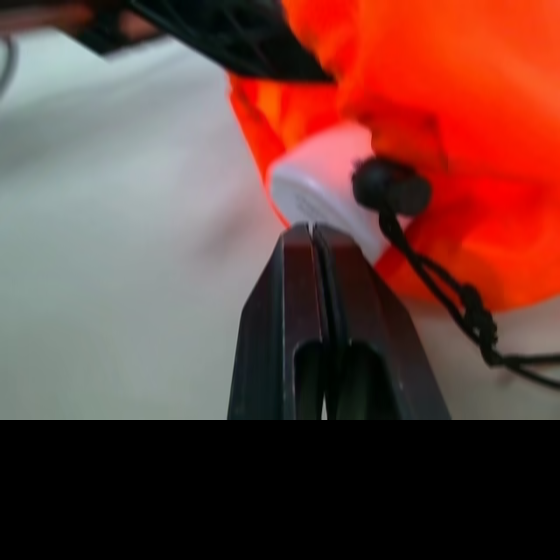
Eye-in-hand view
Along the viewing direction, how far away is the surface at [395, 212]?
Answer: about 8.4 cm
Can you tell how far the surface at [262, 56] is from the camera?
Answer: about 9.4 cm
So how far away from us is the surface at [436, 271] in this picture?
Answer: about 9.7 cm
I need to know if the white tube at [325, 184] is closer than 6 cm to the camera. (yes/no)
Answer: no
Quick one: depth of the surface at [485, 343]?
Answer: about 10.0 cm
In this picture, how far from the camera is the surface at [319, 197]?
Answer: about 9.6 cm
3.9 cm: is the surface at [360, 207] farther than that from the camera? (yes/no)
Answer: yes
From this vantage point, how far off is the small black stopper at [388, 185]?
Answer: about 8.0 cm
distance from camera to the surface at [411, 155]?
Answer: about 7.8 cm
